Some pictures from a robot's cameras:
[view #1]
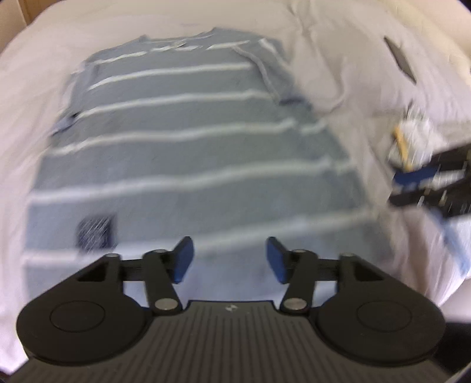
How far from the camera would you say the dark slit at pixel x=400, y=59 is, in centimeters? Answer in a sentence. From where the picture was taken, the dark slit at pixel x=400, y=59 is about 39 centimeters away.
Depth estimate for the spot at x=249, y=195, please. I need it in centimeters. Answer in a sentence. The spot at x=249, y=195 is at a depth of 24 centimeters.
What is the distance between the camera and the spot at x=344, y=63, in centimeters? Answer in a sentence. The depth of the spot at x=344, y=63 is 39 centimeters.
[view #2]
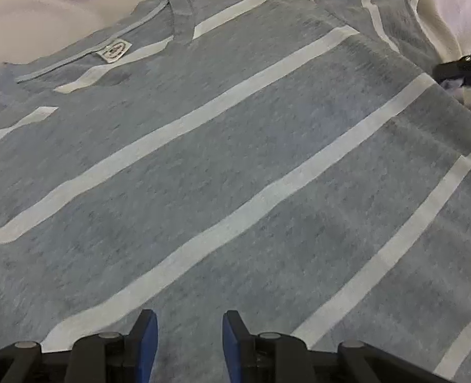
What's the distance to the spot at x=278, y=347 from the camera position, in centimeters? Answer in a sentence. The range from the camera to the spot at x=278, y=347 is 9 centimeters.
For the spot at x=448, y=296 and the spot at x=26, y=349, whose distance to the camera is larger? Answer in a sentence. Of the spot at x=448, y=296 and the spot at x=26, y=349, the camera is farther from the spot at x=448, y=296.
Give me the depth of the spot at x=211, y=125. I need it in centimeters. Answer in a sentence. Measured from the camera, the spot at x=211, y=125 is 24 centimeters away.
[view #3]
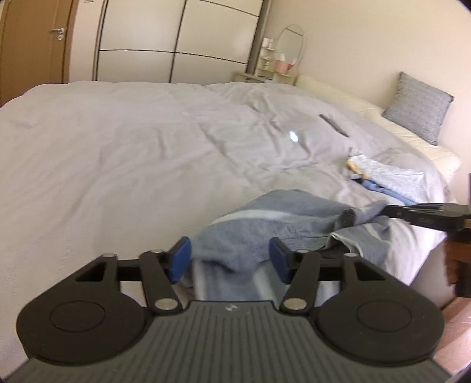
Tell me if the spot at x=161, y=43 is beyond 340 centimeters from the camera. No
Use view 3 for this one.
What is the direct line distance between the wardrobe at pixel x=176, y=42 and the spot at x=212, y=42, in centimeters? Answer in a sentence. A string stretched from the wardrobe at pixel x=176, y=42 to the spot at x=212, y=42 would measure 38 centimeters.
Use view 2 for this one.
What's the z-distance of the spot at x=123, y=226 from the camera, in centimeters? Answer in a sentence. The spot at x=123, y=226 sits 21 centimeters from the camera.
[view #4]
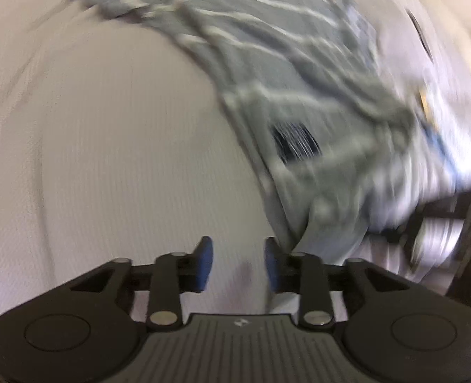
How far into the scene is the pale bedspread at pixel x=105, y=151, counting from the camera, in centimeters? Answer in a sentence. The distance from the camera to the pale bedspread at pixel x=105, y=151 is 20 centimeters.
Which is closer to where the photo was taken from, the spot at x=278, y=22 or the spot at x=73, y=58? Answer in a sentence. Of the spot at x=278, y=22 and the spot at x=73, y=58, the lower depth value goes to the spot at x=73, y=58.
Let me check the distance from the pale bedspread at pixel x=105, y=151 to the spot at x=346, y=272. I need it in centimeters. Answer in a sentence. The 3D distance between the pale bedspread at pixel x=105, y=151 and the spot at x=346, y=272 comes to 19 centimeters.
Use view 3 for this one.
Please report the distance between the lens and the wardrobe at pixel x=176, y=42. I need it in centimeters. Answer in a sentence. Measured from the camera, the wardrobe at pixel x=176, y=42 is 168 centimeters away.
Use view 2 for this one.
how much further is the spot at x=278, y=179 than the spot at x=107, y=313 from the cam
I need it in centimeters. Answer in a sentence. Along the viewing axis, the spot at x=278, y=179 lies beyond the spot at x=107, y=313 by 5 centimeters.
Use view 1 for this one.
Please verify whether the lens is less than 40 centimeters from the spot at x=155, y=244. Yes
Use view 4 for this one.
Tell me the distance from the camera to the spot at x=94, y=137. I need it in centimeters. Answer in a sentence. The camera depth at the spot at x=94, y=137 is 20 centimeters.
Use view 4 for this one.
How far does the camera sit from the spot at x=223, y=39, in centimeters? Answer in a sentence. From where the picture was taken, the spot at x=223, y=39 is about 28 centimeters away.
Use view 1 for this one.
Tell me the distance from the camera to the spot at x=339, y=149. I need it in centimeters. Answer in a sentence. The picture puts the spot at x=339, y=149 at a depth of 29 centimeters.
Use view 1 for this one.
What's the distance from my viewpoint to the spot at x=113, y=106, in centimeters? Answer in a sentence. The z-distance from the camera to the spot at x=113, y=106 is 28 centimeters.
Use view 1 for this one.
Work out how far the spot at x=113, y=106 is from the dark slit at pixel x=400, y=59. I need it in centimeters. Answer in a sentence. The direct distance between the spot at x=113, y=106 and the dark slit at pixel x=400, y=59 works out to 70 centimeters.
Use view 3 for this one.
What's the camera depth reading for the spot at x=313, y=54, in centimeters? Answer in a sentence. The spot at x=313, y=54 has a depth from the camera of 160 centimeters.
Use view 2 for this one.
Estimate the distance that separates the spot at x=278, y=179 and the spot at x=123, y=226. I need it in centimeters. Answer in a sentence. The vector from the spot at x=278, y=179 to the spot at x=123, y=226 has a length of 9 centimeters.
